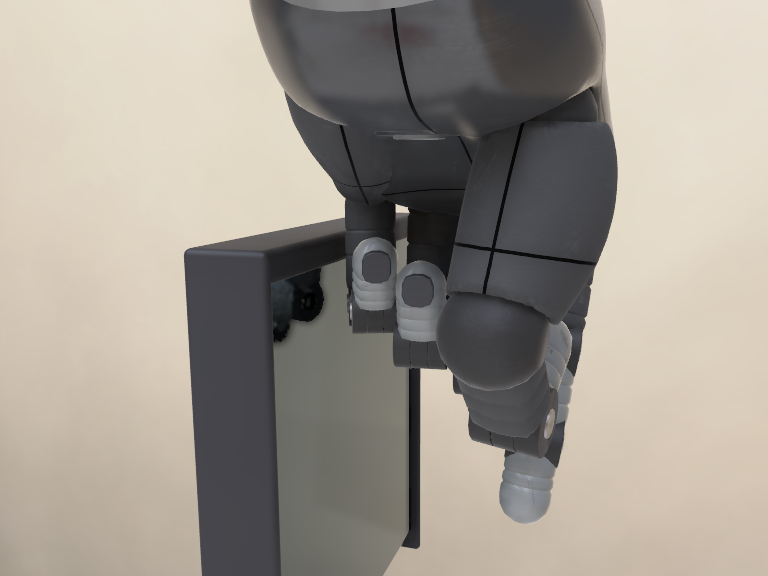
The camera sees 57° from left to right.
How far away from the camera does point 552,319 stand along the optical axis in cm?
13.9

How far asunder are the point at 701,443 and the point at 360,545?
460 millimetres

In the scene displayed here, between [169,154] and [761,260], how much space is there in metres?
0.566

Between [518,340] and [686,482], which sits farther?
[686,482]

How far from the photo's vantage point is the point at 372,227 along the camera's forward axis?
20.7 centimetres

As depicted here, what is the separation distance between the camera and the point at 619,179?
60.3cm

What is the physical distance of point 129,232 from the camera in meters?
0.774

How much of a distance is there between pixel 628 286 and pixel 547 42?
52.7 cm

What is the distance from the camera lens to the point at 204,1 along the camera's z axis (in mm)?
700

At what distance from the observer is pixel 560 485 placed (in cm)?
66.4

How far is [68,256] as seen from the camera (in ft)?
2.647

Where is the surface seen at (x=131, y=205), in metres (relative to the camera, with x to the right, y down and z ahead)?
(-0.272, -0.089, 0.768)

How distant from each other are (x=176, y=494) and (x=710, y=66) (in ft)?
2.267

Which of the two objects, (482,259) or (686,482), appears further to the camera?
(686,482)

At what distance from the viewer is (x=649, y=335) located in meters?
0.616

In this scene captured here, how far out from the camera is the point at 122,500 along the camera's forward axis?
0.841 metres

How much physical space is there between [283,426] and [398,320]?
43 millimetres

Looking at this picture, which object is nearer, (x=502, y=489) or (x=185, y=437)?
(x=502, y=489)

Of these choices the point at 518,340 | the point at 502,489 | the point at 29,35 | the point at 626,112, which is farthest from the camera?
the point at 29,35

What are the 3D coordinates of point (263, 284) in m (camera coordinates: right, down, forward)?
(-0.029, -0.001, 0.174)

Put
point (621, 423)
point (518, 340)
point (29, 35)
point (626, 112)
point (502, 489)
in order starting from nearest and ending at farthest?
point (518, 340) → point (502, 489) → point (626, 112) → point (621, 423) → point (29, 35)

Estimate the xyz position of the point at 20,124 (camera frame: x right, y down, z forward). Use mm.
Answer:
(-407, -183, 798)

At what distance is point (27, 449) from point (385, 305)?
84.0 cm
